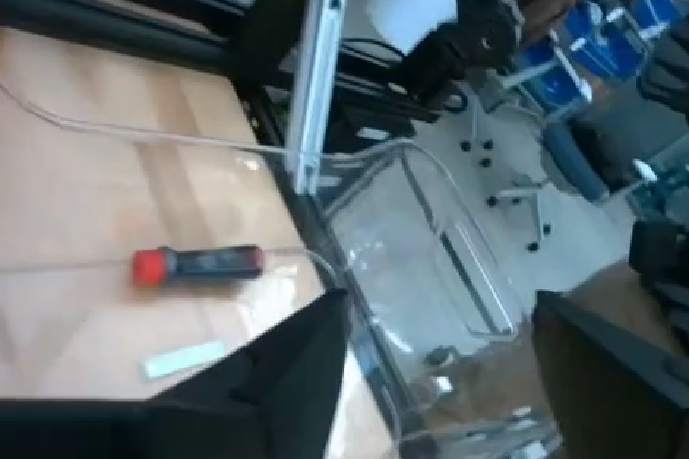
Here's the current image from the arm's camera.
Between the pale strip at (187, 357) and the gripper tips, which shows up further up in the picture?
The gripper tips
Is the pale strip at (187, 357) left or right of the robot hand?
Left
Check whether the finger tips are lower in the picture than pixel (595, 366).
No
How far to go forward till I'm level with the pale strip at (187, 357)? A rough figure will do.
0.10 m
